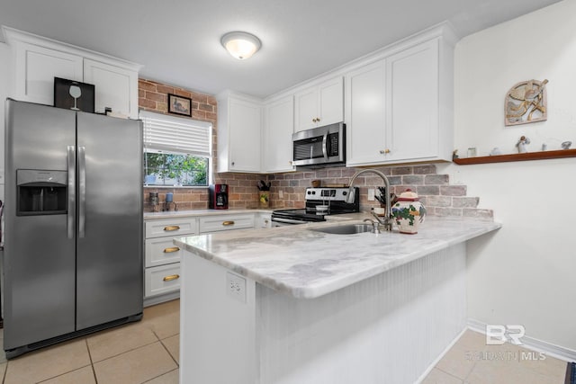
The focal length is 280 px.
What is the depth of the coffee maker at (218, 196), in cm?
365.6
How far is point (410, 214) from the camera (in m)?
1.536
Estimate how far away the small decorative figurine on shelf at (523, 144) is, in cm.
202.5
